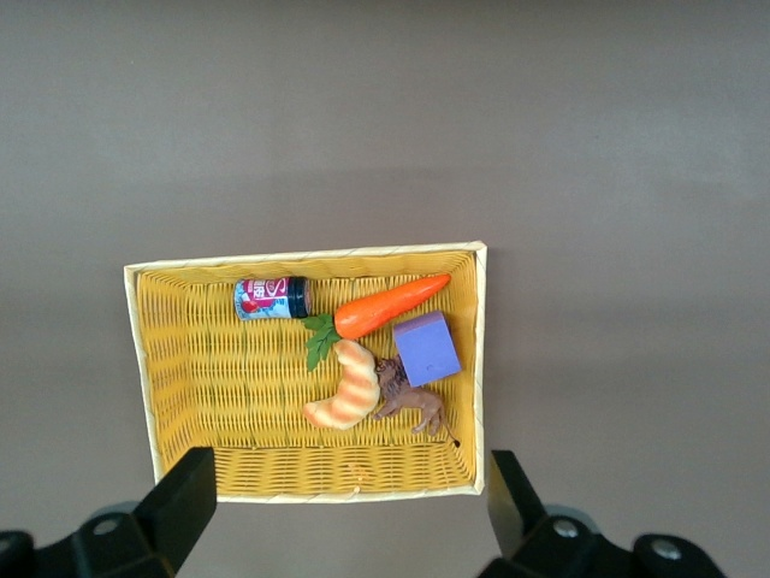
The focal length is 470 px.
Would cropping away the left half of the photo leave the part of the yellow basket at (229, 384) in it?
Answer: no
To protect a centred gripper from the yellow basket at (229, 384), on which side should a bumper pad go, right or left?
Answer: left
